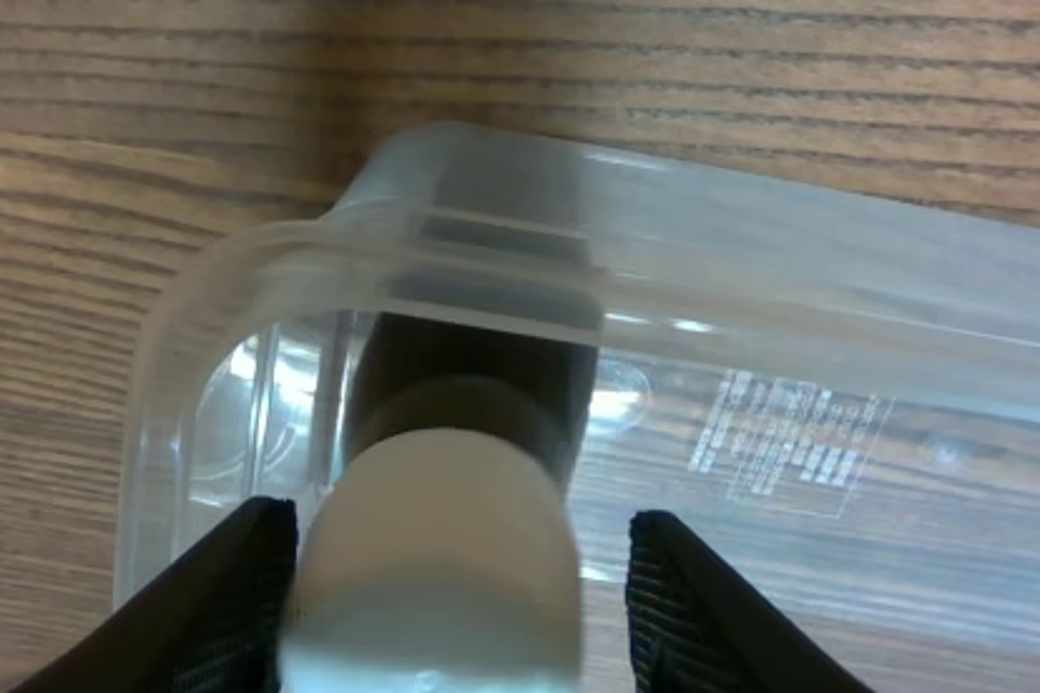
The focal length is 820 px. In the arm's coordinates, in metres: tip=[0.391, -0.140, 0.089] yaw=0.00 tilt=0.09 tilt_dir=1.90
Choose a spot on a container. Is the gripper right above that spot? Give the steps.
Container: at (925, 397)
Going straight down, the gripper lands at: (468, 261)
Gap right in the image: about 0.108 m
Gap up in the image: about -0.033 m
Image right, in the arm's axes = (cos(yaw), sin(yaw)) = (cos(0.00), sin(0.00)) = (1.000, 0.000)
Image up, in the arm's axes = (-sin(yaw), cos(yaw)) = (0.000, 1.000)
Move = gap right * image right + gap up * image up = 0.108 * (1.000, 0.000) + (-0.033) * (0.000, 1.000) = (0.108, -0.033) m
Target = tip + move = (0.391, -0.140) + (0.108, -0.033) = (0.499, -0.173) m
Distance to move = sqrt(0.108^2 + (-0.033)^2) = 0.113 m
Lined up (within 0.02 m)? 0.113 >= 0.02, so no
